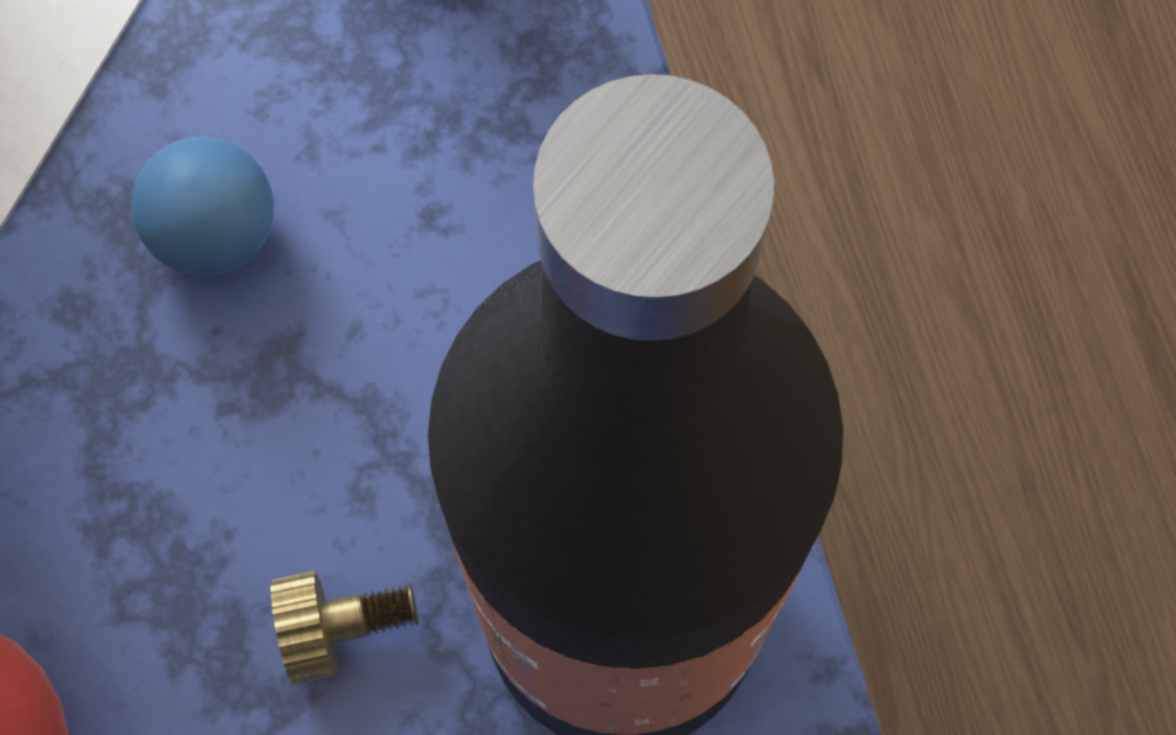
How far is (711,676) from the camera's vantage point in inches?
16.04

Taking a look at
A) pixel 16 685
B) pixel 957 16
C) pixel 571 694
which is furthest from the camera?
pixel 957 16

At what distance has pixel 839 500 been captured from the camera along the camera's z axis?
130.7 centimetres

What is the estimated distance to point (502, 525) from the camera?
1.062 feet

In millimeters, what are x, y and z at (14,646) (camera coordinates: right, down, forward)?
(-146, 71, 479)

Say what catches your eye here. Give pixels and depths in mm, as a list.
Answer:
- bottle (636,422): 282 mm

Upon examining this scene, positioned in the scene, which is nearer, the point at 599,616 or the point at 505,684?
the point at 599,616

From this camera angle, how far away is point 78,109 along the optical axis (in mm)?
569

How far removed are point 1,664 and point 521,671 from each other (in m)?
0.135

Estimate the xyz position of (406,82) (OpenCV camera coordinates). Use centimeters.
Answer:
(-5.5, -8.6, 57.1)

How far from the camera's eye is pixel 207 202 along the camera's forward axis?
51.8 centimetres

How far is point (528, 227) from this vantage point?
1.825 ft

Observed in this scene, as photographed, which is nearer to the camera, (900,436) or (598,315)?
(598,315)

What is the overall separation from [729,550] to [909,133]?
1.111 meters

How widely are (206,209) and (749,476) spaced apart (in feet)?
0.834

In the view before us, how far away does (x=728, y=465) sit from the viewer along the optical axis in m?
0.303

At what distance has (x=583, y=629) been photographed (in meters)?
0.333

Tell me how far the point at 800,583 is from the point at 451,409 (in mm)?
215
